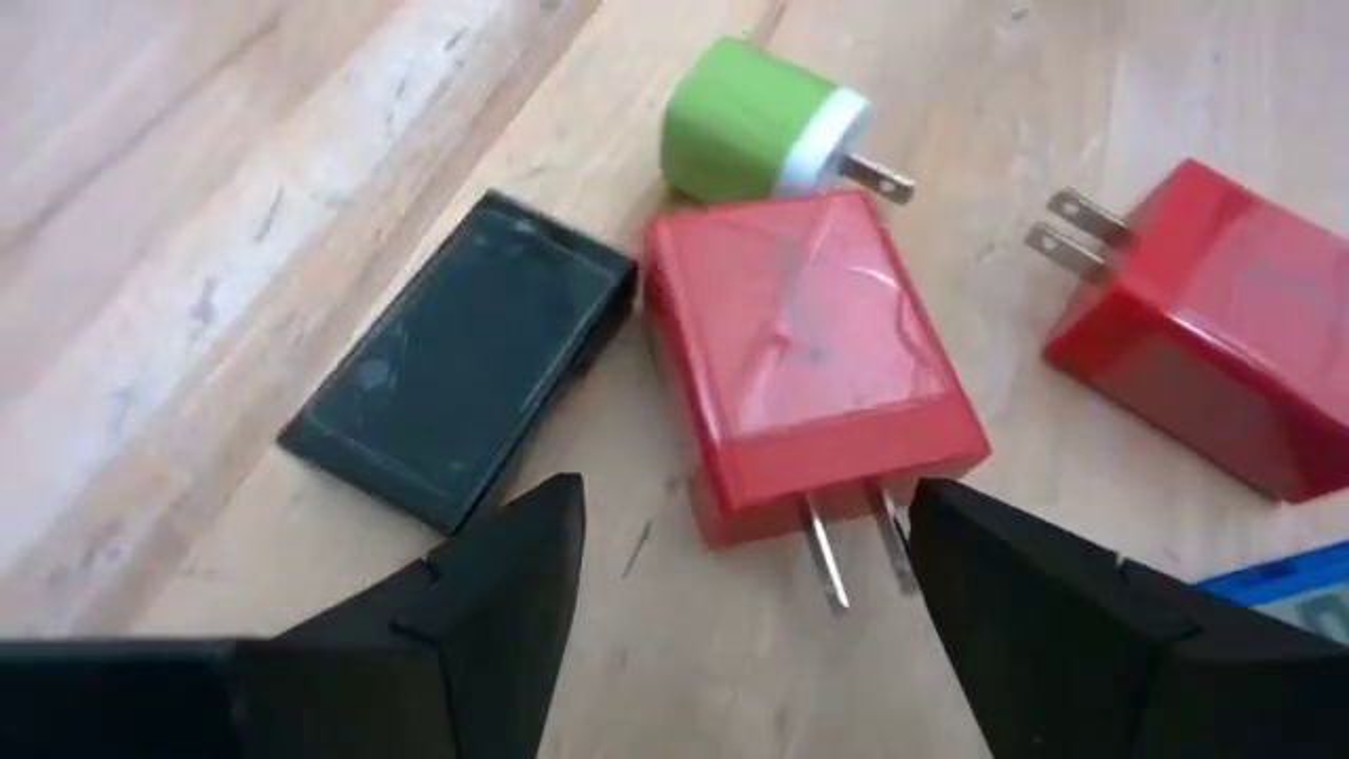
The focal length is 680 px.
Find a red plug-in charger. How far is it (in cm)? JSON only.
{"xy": [812, 361], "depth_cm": 11.2}
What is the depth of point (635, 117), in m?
0.17
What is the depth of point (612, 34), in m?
0.18
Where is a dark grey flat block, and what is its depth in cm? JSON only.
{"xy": [466, 361], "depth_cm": 11.7}
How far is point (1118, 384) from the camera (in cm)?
13.9
